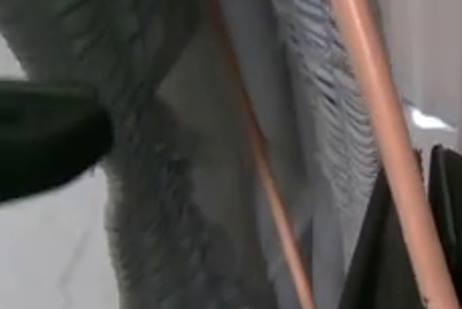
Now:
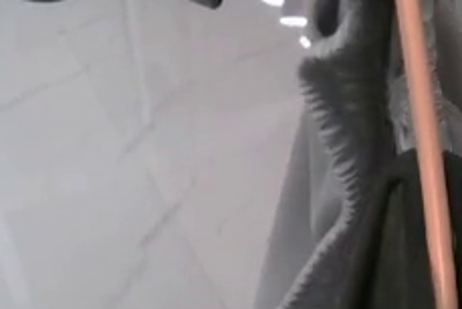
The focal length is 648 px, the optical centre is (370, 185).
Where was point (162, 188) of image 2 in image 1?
[64, 222]
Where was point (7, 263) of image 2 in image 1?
out of view
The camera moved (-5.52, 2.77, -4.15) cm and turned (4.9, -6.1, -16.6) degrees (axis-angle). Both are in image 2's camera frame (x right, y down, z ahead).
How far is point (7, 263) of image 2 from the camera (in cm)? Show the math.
Same point in image 1: out of view, so can't triangulate
Estimated depth ≈ 147.7 cm
